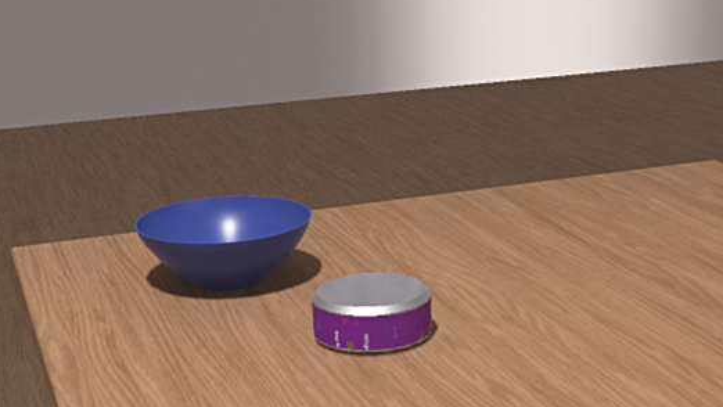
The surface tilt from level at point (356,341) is 90 degrees.
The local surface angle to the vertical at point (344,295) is 90 degrees.
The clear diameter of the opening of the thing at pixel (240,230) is 5.4 in.
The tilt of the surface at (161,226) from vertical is 31 degrees.
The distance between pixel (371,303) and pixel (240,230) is 9.9 in.
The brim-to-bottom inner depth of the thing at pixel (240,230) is 1.8 in.
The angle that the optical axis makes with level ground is 15 degrees.
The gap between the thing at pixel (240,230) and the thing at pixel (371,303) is 2.9 in.
